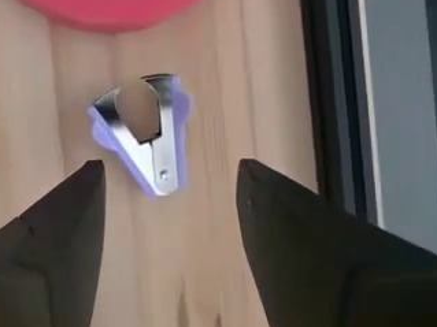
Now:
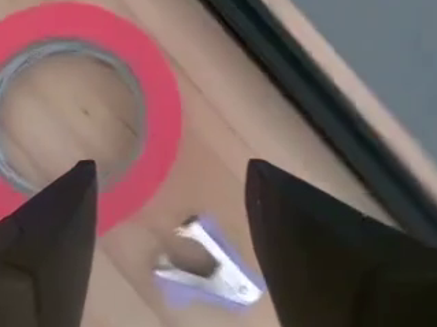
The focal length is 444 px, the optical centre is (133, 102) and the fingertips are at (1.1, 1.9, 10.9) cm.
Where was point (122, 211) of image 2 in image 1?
[98, 21]
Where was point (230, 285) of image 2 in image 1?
[155, 162]
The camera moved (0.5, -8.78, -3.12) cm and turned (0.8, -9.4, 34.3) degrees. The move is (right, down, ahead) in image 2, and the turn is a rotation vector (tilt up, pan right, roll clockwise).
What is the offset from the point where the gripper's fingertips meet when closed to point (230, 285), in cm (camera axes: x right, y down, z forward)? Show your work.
Same point in image 1: (155, 162)
Lens distortion: small
Corrected for the turn = (155, 162) rotated by (-0.8, 9.4, -34.3) degrees = (258, 125)
Disparity in y = 125 − 285 = -160 px
Pixels from centre = 125 − 102 = 23 px
Depth = (focal length × move down − pixels from centre × move ahead) ÷ disparity = (444 × (-8.78) − 23 × (-3.12)) ÷ (-160) = (-3898.32 − (-71.76)) ÷ (-160) = -3826.56 ÷ (-160) = 23.9 cm
Right of the camera = (x − centre x) × depth ÷ focal length = (230 − 133) × 23.9 ÷ 444 = 5.2 cm
Down from the camera = (y − centre y) × depth ÷ focal length = (285 − 102) × 23.9 ÷ 444 = 9.9 cm
Offset = (right, down, depth) − fingertips = (5.2, 9.9, 23.9) − (1.1, 1.9, 10.9) = (4.1, 8.0, 13.0) cm
Between the fingers? no
